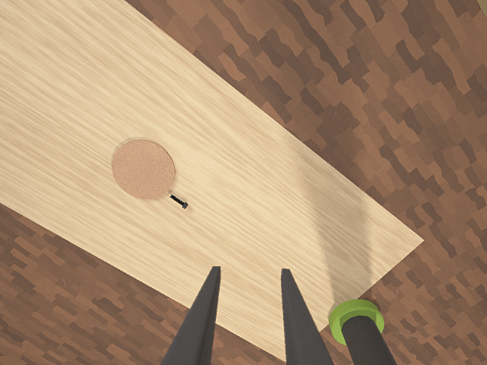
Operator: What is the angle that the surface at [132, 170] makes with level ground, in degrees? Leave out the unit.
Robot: 0
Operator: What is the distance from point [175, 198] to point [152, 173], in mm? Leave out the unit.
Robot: 47
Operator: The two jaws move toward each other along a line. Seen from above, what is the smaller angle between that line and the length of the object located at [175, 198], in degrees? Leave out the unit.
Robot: 38
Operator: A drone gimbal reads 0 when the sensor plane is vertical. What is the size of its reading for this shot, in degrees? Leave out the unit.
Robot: 69
